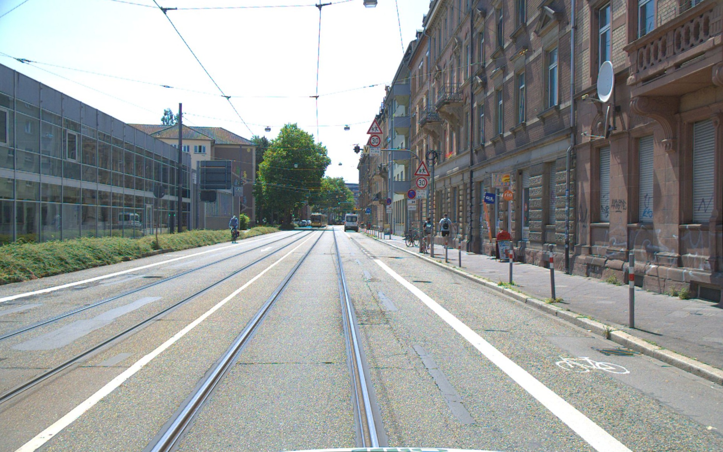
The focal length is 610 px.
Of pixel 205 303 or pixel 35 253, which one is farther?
pixel 35 253

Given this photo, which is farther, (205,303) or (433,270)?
(433,270)

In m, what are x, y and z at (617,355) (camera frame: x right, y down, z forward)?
(3.08, 1.56, 7.47)

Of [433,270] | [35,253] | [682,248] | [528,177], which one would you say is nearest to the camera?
[682,248]

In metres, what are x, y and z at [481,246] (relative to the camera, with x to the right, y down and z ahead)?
(5.54, 1.09, 29.51)

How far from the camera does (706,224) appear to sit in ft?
37.9

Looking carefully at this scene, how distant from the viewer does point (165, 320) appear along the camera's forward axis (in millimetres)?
8949

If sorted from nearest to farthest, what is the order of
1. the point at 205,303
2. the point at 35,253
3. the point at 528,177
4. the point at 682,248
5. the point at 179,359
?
the point at 179,359 < the point at 205,303 < the point at 682,248 < the point at 35,253 < the point at 528,177

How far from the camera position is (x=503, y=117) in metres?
25.0

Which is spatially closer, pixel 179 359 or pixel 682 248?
pixel 179 359

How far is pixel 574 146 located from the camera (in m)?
17.6

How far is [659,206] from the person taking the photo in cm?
1312

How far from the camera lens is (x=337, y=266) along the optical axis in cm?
2058

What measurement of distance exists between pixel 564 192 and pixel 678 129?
604cm

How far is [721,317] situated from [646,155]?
5.67 metres

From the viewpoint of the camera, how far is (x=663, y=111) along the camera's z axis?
40.7 feet

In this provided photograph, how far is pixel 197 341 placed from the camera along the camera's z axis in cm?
747

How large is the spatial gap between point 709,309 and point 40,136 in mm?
26485

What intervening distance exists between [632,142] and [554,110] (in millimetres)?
4895

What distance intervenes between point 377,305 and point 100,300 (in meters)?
5.16

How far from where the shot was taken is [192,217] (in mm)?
56283

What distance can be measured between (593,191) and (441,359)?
37.4 ft

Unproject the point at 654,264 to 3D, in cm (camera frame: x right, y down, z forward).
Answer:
(623, 88, 1321)
